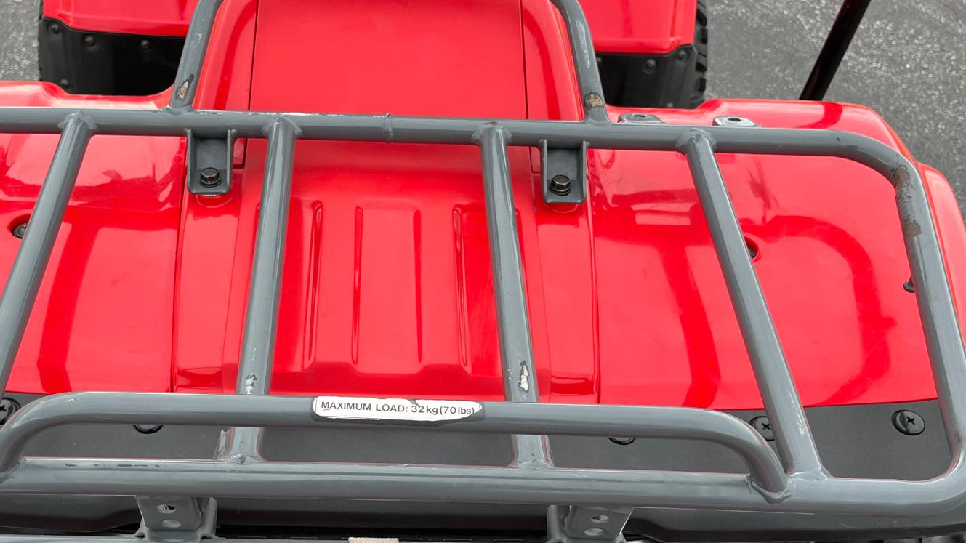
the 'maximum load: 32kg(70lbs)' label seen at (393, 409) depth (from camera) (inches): 37.8
